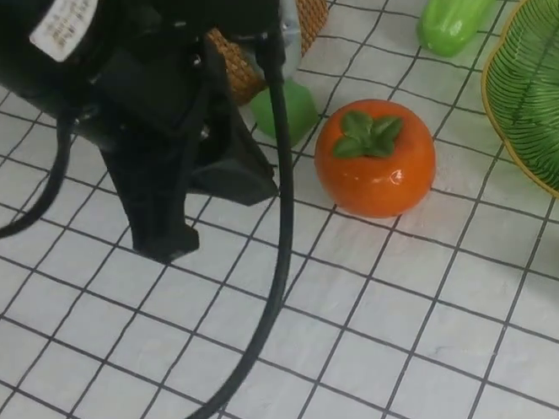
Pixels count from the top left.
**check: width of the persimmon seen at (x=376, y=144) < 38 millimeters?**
no

